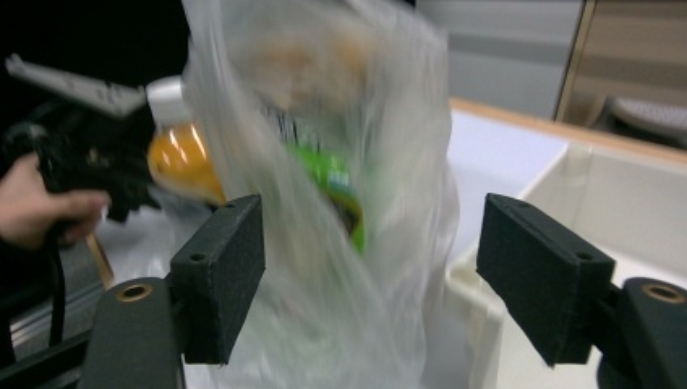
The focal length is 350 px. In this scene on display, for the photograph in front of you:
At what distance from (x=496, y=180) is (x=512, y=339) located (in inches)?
7.78

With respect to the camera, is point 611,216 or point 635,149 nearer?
point 611,216

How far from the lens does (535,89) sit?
139.3 cm

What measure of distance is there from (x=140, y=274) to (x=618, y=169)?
397 millimetres

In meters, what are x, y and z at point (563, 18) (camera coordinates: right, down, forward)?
(0.773, -0.616, 1.225)

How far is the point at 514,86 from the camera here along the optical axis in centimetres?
144.4

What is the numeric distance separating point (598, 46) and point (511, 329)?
1.372 metres

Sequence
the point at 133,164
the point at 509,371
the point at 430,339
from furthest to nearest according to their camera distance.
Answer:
the point at 133,164 → the point at 430,339 → the point at 509,371

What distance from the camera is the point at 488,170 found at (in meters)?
0.403

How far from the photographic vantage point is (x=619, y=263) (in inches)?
10.95

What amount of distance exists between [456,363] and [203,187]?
19.6 cm

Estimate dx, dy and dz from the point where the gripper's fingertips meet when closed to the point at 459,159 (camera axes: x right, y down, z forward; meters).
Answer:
(0.134, -0.049, 0.320)

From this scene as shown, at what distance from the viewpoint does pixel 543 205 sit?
265mm

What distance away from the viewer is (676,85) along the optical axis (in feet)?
3.653

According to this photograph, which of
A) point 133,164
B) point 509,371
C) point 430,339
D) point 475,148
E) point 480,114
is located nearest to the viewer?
point 509,371

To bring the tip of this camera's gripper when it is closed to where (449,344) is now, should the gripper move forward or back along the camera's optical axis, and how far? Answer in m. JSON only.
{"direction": "forward", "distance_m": 0.121}

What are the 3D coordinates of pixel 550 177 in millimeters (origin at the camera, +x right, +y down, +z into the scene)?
(154, -12, 260)

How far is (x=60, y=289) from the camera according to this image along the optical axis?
32.5 centimetres

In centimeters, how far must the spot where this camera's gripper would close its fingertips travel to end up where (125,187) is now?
25.6

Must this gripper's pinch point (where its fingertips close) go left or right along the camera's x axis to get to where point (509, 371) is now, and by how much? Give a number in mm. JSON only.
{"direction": "right", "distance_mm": 94}

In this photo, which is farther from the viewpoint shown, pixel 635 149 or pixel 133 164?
pixel 635 149

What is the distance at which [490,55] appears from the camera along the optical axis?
1453 mm

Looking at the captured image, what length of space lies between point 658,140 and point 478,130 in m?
1.586

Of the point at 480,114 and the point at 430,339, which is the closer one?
the point at 430,339

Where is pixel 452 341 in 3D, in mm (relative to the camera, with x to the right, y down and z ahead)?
(74, 99, 236)

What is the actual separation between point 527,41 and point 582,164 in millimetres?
1309

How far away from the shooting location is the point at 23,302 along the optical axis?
30.6 centimetres
